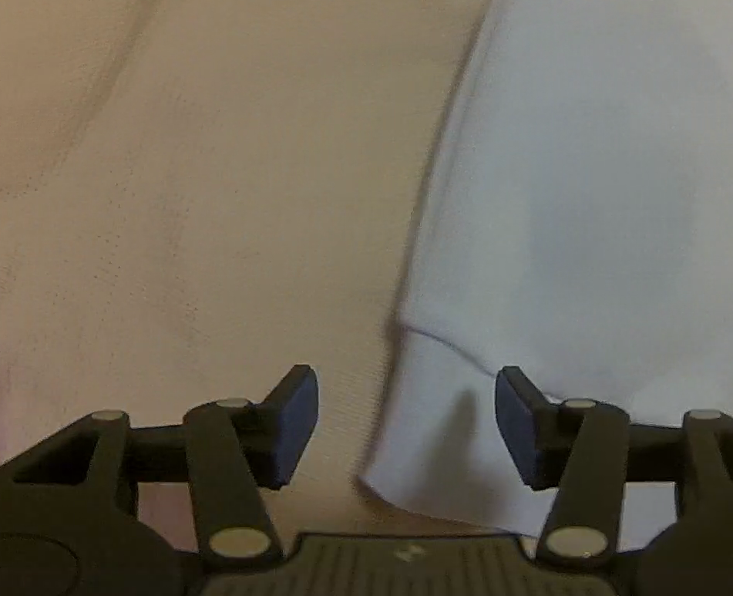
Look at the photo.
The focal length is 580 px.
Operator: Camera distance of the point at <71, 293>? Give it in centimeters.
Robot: 18.3 centimeters.
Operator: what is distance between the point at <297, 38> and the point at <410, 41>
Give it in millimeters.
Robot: 41 millimeters.
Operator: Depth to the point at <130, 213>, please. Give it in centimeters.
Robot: 18.5 centimeters.
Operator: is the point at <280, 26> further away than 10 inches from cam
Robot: No.
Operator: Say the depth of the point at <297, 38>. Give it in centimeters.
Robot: 19.0 centimeters.
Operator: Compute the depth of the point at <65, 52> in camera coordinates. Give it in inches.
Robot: 7.2 inches.
